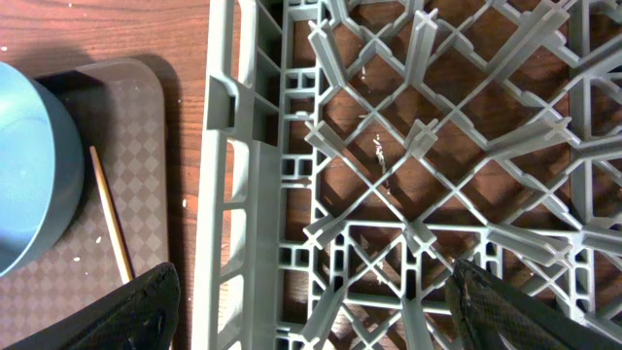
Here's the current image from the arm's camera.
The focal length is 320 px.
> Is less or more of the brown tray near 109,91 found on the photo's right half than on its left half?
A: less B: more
A
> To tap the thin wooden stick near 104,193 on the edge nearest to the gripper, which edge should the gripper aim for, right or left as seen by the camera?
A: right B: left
A
